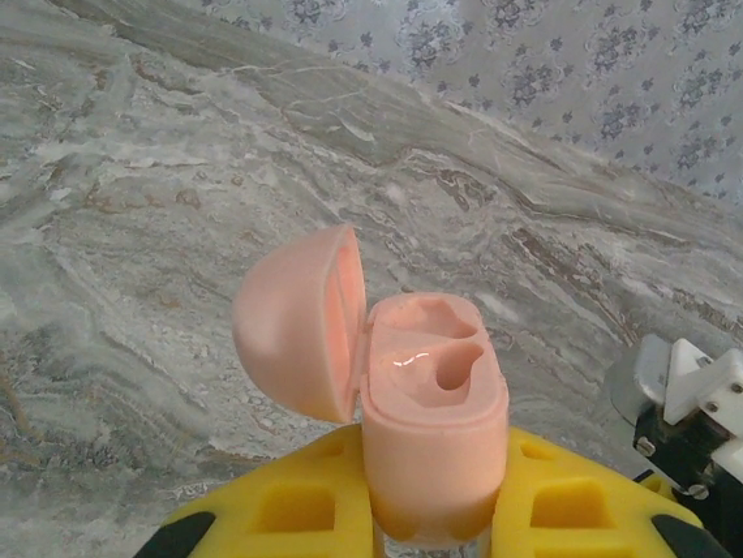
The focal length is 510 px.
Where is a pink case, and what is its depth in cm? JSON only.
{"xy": [419, 360], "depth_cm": 7.8}
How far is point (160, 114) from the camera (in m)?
0.330
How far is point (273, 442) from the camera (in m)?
0.225
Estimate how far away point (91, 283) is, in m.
0.238
